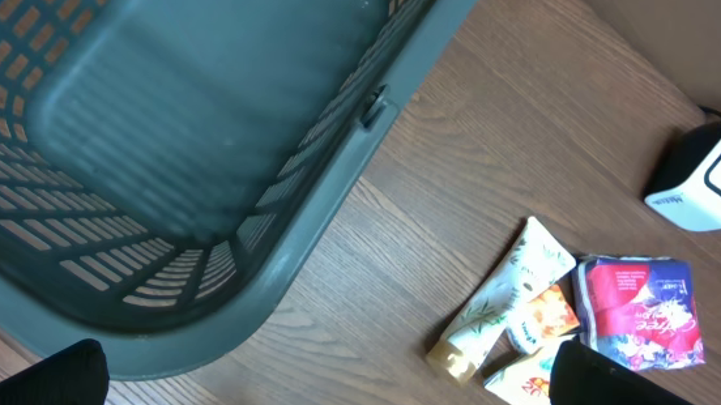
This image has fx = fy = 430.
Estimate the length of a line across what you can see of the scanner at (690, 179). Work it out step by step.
Physical size ≈ 12.5 cm
Opposite edges: (690, 131), (690, 230)
Size in the image = 230 − 131 = 99 px
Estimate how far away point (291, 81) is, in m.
0.449
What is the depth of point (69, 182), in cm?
37.3
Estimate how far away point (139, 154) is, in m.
0.419
